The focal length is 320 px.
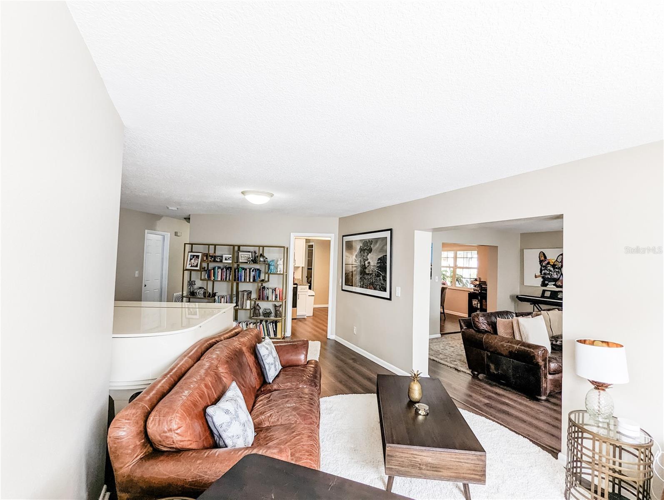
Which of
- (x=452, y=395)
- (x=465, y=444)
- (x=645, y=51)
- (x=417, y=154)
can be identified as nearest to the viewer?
(x=645, y=51)

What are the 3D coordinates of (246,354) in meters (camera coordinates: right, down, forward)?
(-0.77, 0.94, 2.88)

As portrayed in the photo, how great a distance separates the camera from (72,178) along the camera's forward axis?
1.20 meters

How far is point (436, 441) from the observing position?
2.05 meters

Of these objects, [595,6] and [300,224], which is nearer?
[595,6]

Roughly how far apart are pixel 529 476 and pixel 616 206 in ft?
6.72

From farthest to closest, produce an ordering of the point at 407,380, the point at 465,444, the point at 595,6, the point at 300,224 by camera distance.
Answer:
the point at 300,224, the point at 407,380, the point at 465,444, the point at 595,6

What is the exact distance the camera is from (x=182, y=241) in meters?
7.79

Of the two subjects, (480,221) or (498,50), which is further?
(480,221)

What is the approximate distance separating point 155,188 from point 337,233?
3381 millimetres

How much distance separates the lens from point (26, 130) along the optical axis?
88 cm

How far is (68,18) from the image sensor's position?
3.52 feet

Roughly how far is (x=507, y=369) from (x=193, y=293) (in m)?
5.21

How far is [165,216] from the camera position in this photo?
22.6ft

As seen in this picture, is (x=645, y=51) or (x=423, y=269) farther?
(x=423, y=269)

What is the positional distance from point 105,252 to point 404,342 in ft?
12.2

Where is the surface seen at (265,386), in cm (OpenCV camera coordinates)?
(-61, 125, 294)

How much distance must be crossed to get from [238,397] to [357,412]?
65.7 inches

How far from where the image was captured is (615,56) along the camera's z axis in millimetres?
1249

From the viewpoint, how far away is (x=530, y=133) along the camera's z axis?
2018 millimetres

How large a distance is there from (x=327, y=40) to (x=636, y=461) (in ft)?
10.2

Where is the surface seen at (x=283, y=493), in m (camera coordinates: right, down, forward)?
(-0.16, 0.81, 1.07)

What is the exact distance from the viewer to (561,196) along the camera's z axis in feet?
8.51
